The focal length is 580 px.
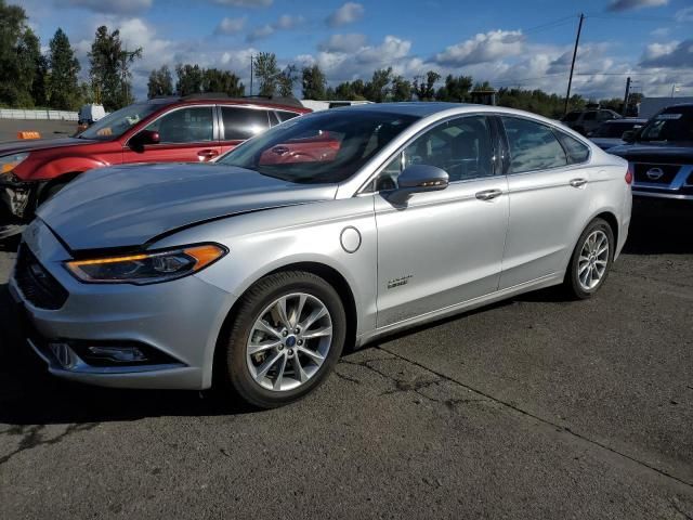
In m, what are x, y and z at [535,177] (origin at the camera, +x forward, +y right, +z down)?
(4.25, 1.38, -0.61)

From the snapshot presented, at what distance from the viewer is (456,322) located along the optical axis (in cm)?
442

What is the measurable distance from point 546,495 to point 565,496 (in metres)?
0.08

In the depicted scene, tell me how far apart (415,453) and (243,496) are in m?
0.82

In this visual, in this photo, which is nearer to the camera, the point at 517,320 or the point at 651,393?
the point at 651,393

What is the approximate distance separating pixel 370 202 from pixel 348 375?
106cm

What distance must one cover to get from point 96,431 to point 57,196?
1556 mm

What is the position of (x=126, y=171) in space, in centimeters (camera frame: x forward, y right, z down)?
(384, -145, -58)

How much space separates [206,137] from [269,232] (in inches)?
189

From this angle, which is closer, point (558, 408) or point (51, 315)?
point (51, 315)

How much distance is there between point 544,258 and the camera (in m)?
4.39

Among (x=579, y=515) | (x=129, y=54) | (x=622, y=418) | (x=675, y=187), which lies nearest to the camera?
(x=579, y=515)

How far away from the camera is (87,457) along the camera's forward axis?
2605 millimetres

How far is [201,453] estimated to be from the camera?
2.68 m

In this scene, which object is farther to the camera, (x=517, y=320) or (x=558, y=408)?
(x=517, y=320)

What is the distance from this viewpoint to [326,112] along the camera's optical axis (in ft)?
14.5

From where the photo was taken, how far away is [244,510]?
7.57 feet

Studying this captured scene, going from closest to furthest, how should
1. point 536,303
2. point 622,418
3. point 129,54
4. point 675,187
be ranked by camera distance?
point 622,418 < point 536,303 < point 675,187 < point 129,54

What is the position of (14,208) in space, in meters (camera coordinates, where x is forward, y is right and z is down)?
(5.79, -3.30, -0.51)

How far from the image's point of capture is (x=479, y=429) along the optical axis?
296 centimetres

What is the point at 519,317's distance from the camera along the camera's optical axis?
181 inches

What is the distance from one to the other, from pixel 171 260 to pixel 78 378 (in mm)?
699

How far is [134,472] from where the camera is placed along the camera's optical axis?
99.3 inches
